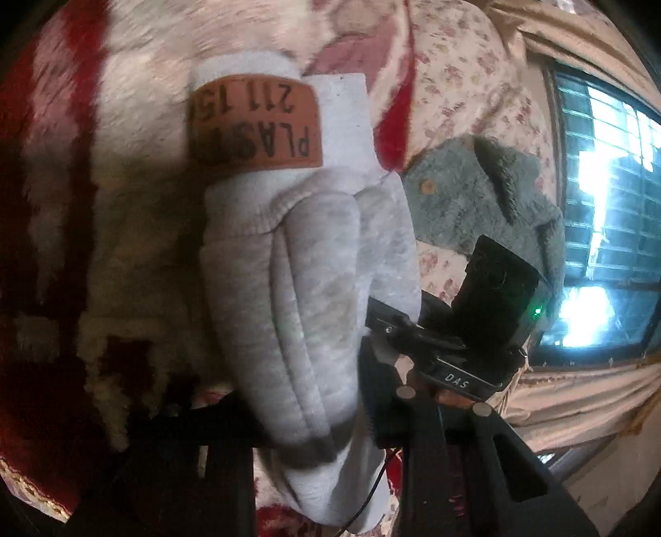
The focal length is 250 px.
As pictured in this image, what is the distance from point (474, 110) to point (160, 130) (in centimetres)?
53.4

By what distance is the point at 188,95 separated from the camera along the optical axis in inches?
2.40

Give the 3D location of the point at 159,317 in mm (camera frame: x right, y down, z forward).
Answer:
(-62, 14, 77)

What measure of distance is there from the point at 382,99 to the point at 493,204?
0.971 feet

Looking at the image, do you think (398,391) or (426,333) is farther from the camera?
(426,333)

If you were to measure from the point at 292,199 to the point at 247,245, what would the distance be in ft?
0.062

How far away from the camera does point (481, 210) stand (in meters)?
0.384

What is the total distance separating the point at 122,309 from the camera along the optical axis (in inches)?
2.49

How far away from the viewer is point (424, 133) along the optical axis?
0.354 meters

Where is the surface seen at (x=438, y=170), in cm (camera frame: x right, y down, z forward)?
(18.0, -17.6, 36.1)

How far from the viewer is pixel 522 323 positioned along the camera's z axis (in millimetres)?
132

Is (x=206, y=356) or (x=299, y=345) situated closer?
(x=299, y=345)

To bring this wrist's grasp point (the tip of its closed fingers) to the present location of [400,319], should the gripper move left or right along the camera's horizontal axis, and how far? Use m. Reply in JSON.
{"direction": "right", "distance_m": 0.041}

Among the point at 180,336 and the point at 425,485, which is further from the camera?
the point at 180,336

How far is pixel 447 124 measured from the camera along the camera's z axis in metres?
0.354

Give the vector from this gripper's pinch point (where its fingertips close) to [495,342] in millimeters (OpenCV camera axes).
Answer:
(119, 11, 18)

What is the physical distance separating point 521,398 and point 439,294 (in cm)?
100.5

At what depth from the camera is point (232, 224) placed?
0.069 meters

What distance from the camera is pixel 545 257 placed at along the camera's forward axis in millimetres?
452

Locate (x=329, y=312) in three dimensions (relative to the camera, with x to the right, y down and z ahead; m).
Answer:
(0.000, 0.010, 0.075)

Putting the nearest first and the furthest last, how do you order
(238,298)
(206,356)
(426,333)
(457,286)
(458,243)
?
(238,298)
(206,356)
(426,333)
(458,243)
(457,286)

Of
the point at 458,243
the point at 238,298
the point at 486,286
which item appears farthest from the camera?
the point at 458,243

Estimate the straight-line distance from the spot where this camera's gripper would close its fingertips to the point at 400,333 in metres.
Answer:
0.040

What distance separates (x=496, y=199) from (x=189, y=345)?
49.2cm

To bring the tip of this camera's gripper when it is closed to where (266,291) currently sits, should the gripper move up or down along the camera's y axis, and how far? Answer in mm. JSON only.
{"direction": "up", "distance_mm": 31}

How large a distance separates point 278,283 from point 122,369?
2.51 inches

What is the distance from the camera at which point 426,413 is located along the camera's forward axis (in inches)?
2.74
